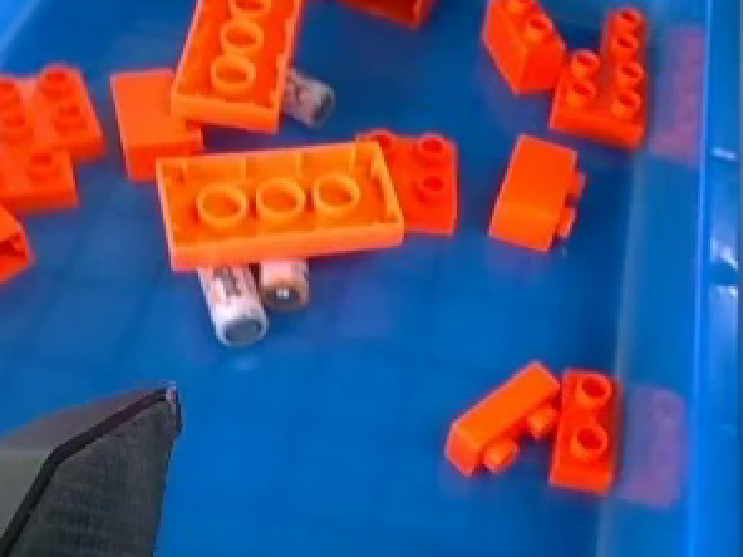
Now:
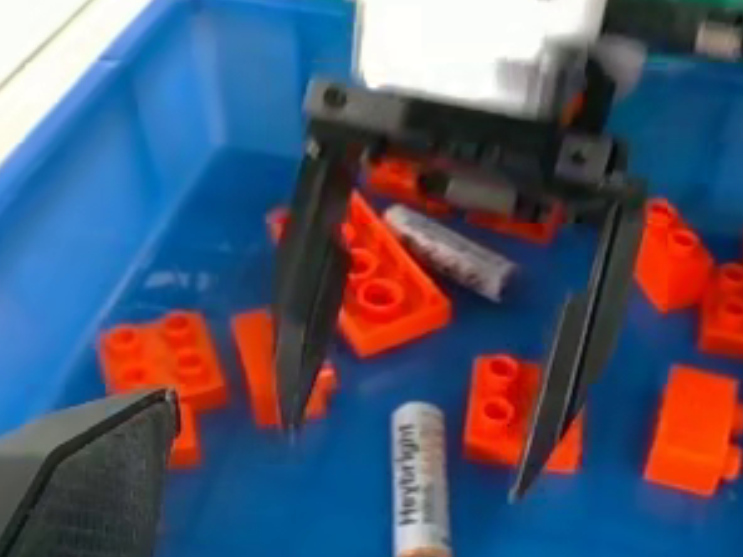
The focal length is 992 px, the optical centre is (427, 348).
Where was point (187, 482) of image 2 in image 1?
[65, 227]
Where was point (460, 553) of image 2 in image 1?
[317, 290]
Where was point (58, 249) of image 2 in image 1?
out of view
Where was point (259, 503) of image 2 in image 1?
[133, 242]
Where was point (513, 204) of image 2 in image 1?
moved
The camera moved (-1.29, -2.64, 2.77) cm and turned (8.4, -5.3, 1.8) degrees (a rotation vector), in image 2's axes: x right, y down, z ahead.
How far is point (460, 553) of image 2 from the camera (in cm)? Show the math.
Same point in image 1: (317, 290)
Lens distortion: small
With the camera's turn undone = (317, 290) rotated by (-8.4, 5.3, -1.8) degrees = (410, 438)
Disparity in y = 438 - 553 = -115 px
Pixels from centre = 438 - 348 = 90 px
Depth = (focal length · move down - pixels from centre · move ahead) / disparity = (992 · (-2.64) - 90 · 2.77) / (-115) = (-2618.88 - 249.3) / (-115) = -2868.18 / (-115) = 24.9 cm
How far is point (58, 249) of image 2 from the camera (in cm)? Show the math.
Same point in image 1: out of view, so can't triangulate
Depth ≈ 27.2 cm
